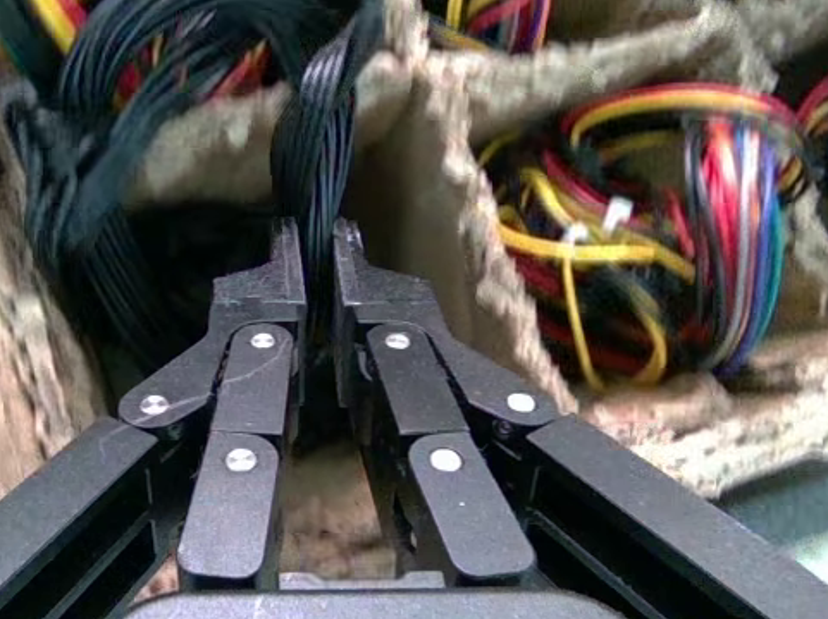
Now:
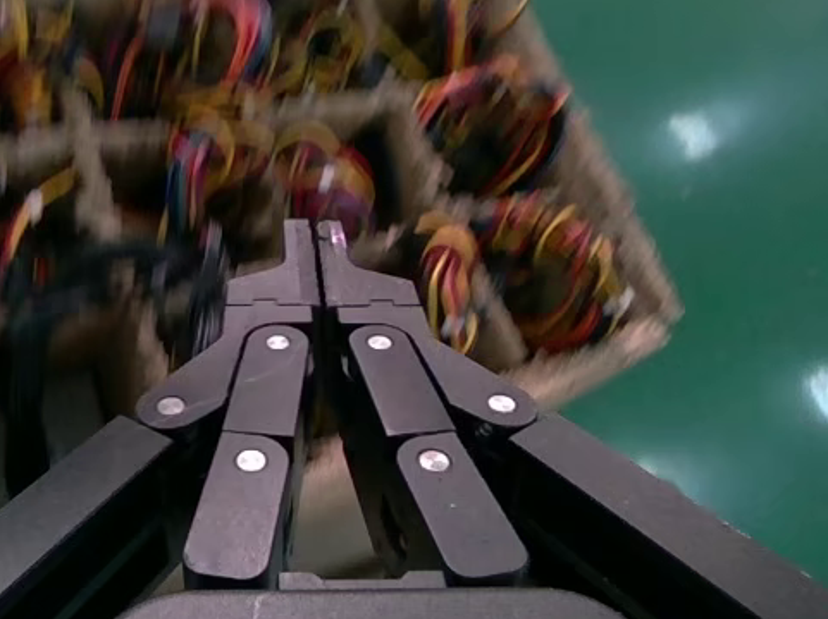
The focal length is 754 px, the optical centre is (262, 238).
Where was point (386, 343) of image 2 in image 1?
on the gripper
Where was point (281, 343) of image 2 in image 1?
on the gripper
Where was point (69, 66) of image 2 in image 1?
out of view
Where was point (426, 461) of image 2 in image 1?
on the gripper
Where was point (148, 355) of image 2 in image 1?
[461, 190]
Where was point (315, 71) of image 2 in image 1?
out of view
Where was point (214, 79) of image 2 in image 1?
out of view
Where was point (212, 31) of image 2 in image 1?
out of view
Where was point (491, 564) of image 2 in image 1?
on the gripper
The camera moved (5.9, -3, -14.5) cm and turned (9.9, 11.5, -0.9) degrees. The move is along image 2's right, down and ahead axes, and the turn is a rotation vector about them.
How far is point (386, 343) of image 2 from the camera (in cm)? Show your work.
Match in image 1: it moves with the camera, so can't triangulate
Depth by eye: about 11.7 cm
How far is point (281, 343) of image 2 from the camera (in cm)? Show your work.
Match in image 1: it moves with the camera, so can't triangulate
Depth by eye: about 11.7 cm
